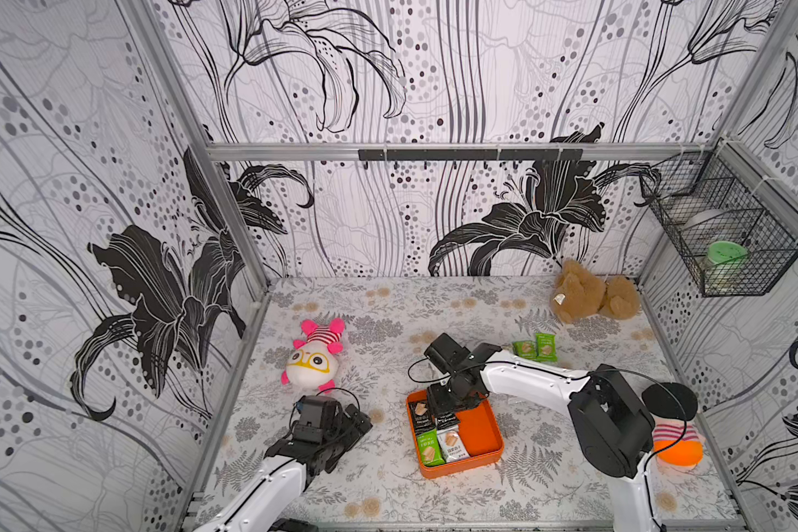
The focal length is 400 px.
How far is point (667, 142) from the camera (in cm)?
94.8
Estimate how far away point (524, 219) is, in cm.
112.2
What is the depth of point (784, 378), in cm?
77.5
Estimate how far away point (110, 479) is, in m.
0.70
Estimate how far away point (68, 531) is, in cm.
62.3
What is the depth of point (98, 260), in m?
0.66
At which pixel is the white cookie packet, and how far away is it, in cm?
(454, 449), 87.1 cm
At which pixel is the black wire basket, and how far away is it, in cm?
(735, 239), 83.1 cm
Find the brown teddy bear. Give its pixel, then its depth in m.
(580, 295), 1.069 m
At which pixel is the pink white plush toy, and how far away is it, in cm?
(312, 362), 96.0 cm
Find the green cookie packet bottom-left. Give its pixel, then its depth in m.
(430, 449), 0.870 m
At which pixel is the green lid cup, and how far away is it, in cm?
(723, 262), 73.0 cm
